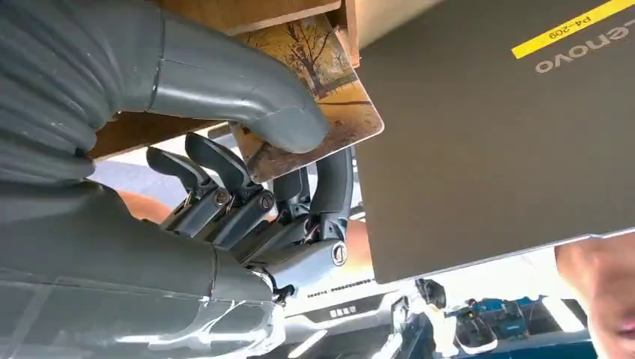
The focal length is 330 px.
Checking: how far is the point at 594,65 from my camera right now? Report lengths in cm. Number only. 20.8
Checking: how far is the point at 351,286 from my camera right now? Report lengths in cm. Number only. 774.8
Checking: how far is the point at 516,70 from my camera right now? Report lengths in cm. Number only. 23.8
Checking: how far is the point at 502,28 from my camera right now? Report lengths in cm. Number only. 26.0
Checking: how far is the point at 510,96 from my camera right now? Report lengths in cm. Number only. 23.2
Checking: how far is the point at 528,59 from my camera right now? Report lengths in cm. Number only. 23.6
